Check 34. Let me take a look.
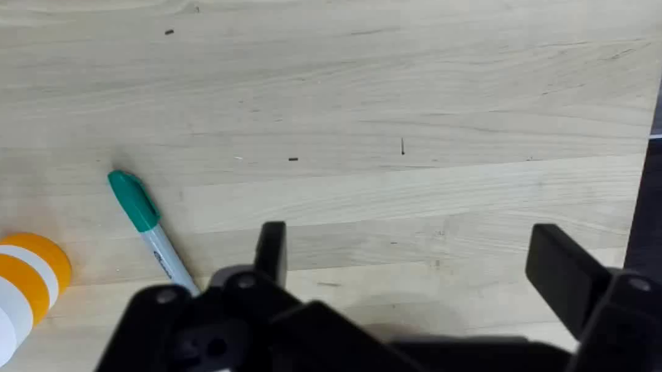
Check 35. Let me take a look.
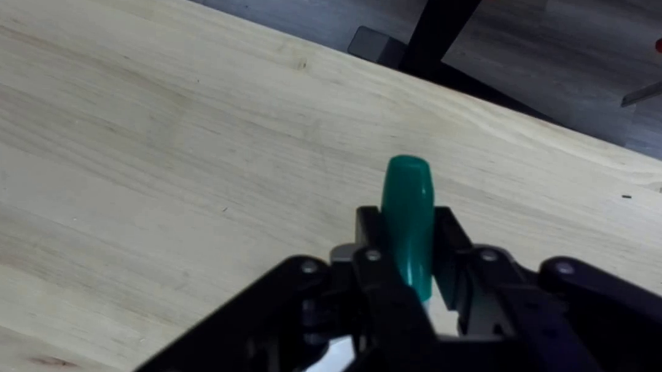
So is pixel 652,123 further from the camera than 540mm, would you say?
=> Yes.
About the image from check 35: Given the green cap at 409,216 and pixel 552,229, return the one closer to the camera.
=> green cap at 409,216
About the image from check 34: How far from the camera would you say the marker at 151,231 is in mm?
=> 353
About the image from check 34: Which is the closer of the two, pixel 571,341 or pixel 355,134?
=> pixel 355,134
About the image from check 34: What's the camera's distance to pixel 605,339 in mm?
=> 88
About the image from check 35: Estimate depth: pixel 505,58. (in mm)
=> 1170
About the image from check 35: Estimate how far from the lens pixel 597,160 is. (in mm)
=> 343
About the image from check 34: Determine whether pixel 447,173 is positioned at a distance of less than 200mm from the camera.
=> No.
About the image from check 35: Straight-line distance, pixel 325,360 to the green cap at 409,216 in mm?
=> 130
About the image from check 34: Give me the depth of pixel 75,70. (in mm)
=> 326
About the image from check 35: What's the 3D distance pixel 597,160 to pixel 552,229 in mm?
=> 63
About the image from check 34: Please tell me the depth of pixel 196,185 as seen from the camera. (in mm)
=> 360
